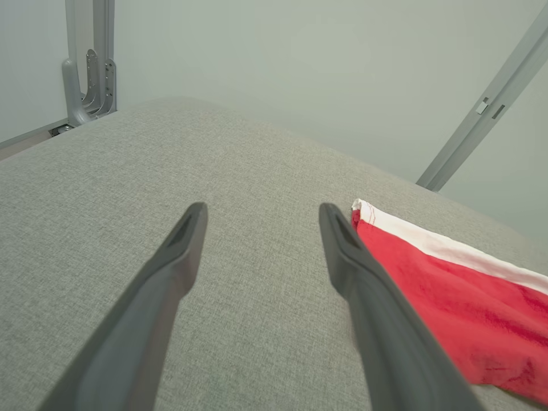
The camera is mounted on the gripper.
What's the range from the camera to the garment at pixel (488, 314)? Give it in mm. 233 mm
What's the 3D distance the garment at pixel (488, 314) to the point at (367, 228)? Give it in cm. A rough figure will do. 12 cm
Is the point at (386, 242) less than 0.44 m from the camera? yes
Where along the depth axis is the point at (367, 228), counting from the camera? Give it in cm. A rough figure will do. 28 cm
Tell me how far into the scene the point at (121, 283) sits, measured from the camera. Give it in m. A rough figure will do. 0.17 m
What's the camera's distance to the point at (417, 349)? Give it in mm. 63 mm
